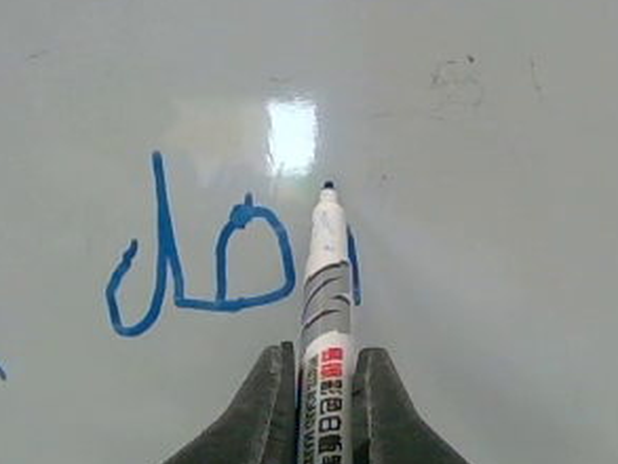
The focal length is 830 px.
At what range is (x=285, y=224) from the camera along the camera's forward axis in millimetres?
209

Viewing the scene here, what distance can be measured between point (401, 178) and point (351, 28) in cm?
3.7

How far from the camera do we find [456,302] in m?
0.21

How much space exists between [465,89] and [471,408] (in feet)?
0.28

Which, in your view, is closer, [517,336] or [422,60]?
[422,60]

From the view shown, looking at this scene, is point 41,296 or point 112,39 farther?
point 41,296

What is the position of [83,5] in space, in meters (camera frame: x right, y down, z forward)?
(-0.052, -0.053, 0.198)

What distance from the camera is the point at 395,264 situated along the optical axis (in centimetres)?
20.7

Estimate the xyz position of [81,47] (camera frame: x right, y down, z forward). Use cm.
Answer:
(-5.4, -4.4, 20.1)

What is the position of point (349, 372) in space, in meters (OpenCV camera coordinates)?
(0.007, 0.024, 0.140)

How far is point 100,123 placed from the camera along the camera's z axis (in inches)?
8.17

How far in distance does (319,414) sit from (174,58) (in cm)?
10.5

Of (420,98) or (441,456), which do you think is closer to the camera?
(441,456)

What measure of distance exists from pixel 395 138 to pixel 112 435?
0.396 feet

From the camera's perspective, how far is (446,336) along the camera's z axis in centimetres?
21.2

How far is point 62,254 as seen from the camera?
0.22 metres

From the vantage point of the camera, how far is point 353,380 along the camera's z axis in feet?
0.45

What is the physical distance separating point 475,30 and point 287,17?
4.3cm

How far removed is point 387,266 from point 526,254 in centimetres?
3.5

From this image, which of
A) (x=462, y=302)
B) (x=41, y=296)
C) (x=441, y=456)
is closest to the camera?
(x=441, y=456)

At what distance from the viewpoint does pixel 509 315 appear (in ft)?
0.68

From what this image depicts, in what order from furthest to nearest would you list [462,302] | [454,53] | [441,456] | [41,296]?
[41,296], [462,302], [454,53], [441,456]

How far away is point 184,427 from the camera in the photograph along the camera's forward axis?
9.30 inches
